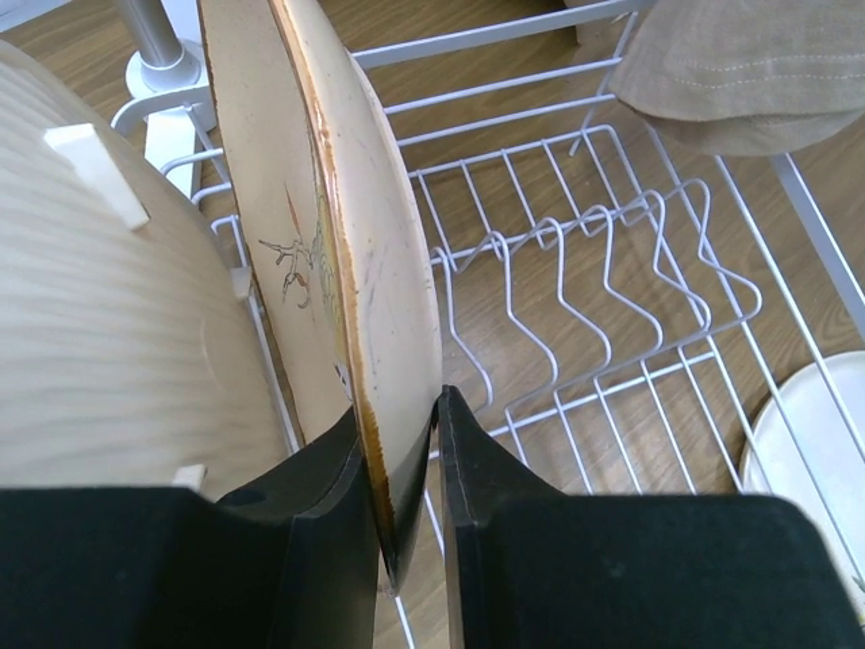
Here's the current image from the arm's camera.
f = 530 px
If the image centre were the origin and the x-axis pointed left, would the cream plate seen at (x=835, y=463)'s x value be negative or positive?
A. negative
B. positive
A
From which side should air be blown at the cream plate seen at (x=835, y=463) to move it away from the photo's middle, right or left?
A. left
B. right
A
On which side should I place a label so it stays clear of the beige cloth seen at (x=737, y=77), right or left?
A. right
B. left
B
